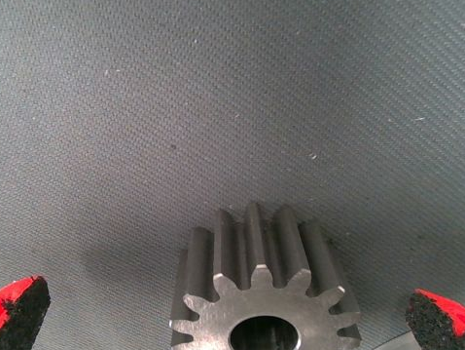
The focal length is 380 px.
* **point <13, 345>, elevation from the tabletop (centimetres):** 3
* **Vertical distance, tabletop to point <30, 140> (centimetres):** 0
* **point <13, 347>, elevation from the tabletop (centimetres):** 3
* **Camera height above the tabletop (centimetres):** 8
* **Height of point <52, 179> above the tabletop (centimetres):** 0
